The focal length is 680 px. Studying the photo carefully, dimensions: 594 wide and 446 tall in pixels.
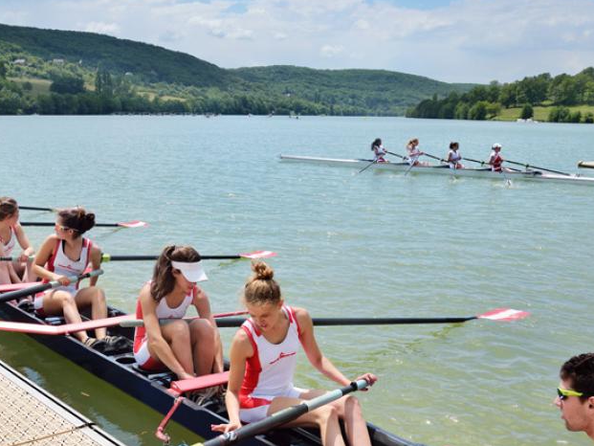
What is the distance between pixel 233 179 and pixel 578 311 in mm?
21010

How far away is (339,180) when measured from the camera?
29.1 m

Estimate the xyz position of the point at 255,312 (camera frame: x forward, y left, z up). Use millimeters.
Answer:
(4567, 278, -604)

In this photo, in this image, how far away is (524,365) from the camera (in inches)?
325

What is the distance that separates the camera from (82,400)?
702 centimetres

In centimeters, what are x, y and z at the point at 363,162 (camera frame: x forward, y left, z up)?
(3212, -307, 280)

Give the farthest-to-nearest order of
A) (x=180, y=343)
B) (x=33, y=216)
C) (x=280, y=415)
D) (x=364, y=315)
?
(x=33, y=216) > (x=364, y=315) > (x=180, y=343) > (x=280, y=415)

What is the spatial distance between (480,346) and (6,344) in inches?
242

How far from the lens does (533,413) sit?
692cm

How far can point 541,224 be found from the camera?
18472 mm

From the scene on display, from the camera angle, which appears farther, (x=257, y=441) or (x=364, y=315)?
(x=364, y=315)

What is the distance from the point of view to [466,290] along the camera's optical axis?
38.7 feet

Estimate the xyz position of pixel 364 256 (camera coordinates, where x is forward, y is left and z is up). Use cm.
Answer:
(1462, -145, -71)

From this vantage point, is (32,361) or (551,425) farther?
(32,361)

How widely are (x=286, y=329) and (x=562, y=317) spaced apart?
22.1 feet

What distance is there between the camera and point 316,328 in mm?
9690

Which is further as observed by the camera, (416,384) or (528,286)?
(528,286)

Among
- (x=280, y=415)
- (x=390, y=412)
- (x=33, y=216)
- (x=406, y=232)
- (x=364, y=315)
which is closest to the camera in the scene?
(x=280, y=415)

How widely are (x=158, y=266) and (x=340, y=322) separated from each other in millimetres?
1975

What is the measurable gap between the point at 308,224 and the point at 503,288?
298 inches

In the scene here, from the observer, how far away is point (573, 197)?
23.2 m

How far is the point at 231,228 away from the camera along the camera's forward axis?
18351 millimetres

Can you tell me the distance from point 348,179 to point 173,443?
2387cm
